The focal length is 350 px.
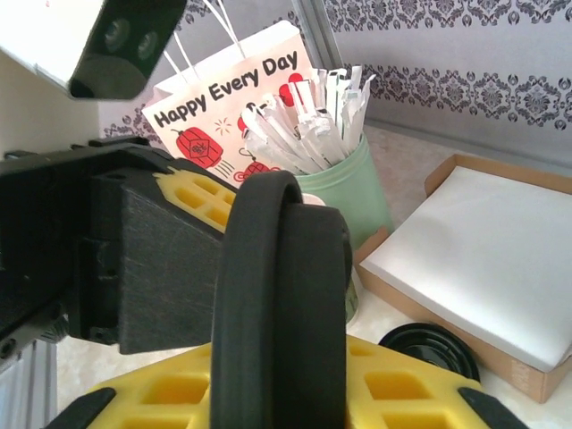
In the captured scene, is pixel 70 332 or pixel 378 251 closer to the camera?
pixel 70 332

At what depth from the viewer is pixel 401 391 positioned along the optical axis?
2.80 inches

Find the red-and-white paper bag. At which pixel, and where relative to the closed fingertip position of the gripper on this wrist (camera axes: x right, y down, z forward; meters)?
(228, 88), offset (-0.070, -0.191, 0.328)

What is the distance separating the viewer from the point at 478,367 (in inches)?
12.74

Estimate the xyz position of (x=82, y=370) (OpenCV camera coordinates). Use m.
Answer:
(-0.313, 0.234, 0.534)

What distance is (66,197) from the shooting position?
0.103 metres

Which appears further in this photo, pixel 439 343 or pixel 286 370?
pixel 439 343

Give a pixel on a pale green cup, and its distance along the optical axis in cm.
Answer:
[348, 202], 40.3 cm

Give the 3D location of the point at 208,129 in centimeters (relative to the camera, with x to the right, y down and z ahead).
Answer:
(-9.9, -11.3, 44.7)

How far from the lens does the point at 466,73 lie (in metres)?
0.500

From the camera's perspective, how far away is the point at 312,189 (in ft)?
1.286

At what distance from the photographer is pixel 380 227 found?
42.1 cm

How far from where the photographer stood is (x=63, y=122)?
0.126m

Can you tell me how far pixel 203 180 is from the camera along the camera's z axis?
0.138 meters

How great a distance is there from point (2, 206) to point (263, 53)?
14.61 inches

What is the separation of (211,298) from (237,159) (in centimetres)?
38.4

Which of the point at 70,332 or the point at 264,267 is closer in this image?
the point at 264,267

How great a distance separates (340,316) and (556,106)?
0.510 m

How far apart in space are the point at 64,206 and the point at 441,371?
10.7cm
